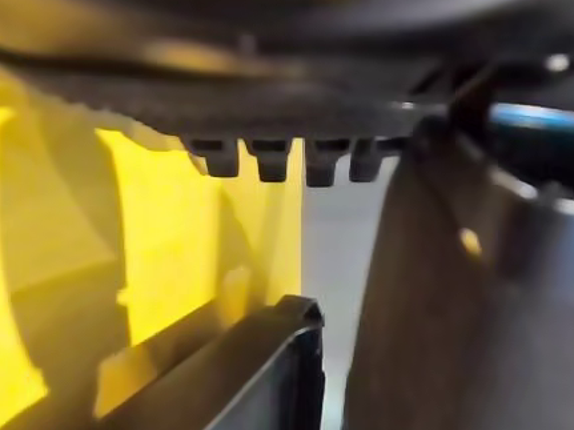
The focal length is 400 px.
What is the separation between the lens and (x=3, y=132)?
105 millimetres

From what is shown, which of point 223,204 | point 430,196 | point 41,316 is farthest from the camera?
point 223,204

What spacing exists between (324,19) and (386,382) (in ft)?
0.186

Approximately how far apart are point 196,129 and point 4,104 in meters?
0.064

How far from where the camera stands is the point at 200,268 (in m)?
0.200

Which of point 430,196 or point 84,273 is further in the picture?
point 84,273

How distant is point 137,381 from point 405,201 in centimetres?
13.9

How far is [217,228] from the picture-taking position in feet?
0.710

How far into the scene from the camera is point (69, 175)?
4.95 inches

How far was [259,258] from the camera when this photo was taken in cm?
27.3

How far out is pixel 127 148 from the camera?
0.149 m

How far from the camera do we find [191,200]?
191 millimetres

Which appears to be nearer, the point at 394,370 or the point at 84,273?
the point at 394,370

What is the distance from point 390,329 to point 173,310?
0.435ft

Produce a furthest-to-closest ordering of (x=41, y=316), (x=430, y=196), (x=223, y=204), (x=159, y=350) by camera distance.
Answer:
(x=223, y=204) → (x=159, y=350) → (x=41, y=316) → (x=430, y=196)

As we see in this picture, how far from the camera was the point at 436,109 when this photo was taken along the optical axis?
0.205 feet

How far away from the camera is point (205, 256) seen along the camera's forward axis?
205 millimetres

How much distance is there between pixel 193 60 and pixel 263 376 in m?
0.103

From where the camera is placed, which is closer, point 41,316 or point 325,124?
point 325,124

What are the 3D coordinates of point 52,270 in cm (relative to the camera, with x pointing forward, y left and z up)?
(12.0, 6.9, -1.6)

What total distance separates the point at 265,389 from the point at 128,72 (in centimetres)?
10.8

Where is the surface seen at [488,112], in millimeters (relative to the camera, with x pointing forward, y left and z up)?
(54, -28, 14)

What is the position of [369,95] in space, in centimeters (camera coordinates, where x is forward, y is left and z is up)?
(6.0, -1.3, 1.8)
